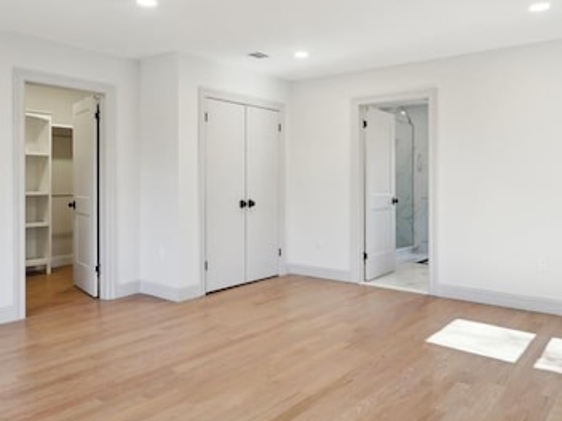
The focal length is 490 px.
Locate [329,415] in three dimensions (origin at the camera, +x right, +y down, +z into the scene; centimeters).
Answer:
(26, 107, 267)

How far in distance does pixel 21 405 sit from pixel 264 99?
13.7 feet

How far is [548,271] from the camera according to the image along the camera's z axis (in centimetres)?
458

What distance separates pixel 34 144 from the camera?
21.6 feet

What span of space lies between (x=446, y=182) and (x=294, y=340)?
7.93 feet

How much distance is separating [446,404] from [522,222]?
2541 mm

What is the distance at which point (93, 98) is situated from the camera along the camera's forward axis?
5.16 metres

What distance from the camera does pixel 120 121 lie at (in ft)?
16.8

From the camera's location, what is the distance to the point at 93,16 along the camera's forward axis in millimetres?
3810

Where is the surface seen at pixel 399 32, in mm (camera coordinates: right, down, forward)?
(1031, -1550, 4216)

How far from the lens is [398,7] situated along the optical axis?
3585mm

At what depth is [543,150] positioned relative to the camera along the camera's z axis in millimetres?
4532

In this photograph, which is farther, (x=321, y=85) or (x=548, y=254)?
(x=321, y=85)

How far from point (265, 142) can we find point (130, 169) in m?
1.68

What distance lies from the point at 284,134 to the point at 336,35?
2.11 meters

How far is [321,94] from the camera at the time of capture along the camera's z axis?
19.9 feet

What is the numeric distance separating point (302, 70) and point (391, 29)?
5.76 ft

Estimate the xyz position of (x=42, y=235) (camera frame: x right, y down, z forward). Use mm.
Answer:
(-3218, 321, 6694)

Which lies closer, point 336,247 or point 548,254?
point 548,254

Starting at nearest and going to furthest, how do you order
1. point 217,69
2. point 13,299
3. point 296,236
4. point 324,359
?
point 324,359 < point 13,299 < point 217,69 < point 296,236

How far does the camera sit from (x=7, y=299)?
4.35m

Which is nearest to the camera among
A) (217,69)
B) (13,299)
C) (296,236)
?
(13,299)

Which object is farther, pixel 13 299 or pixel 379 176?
pixel 379 176
